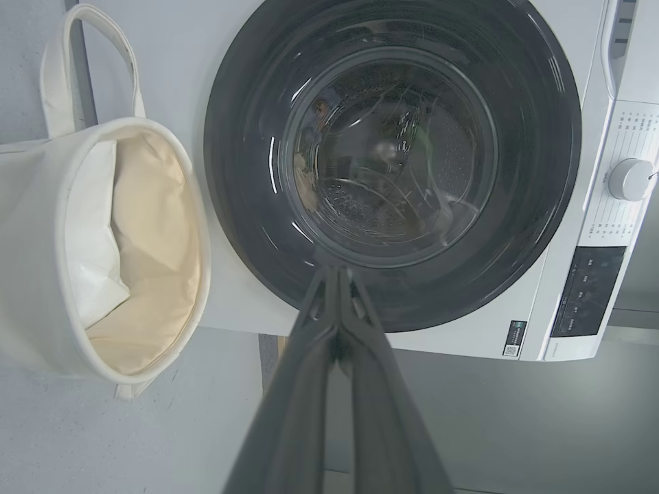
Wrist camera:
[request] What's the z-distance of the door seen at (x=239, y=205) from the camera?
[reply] 51.3 centimeters
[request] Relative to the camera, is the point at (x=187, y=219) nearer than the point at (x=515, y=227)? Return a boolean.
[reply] false
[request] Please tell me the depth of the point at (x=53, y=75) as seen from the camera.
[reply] 32.0 centimeters
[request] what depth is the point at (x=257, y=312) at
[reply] 58.7 centimeters
